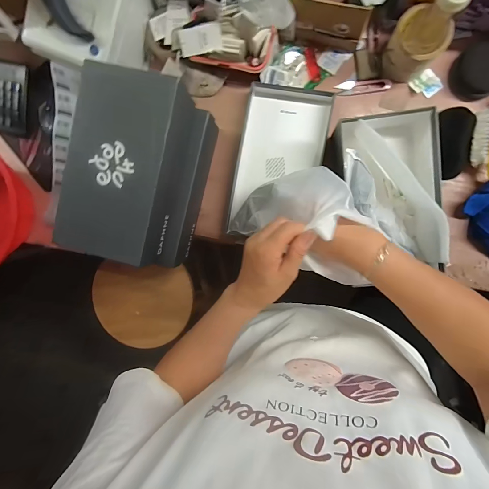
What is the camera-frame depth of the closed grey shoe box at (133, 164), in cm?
48.6
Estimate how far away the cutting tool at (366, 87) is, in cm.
56.4
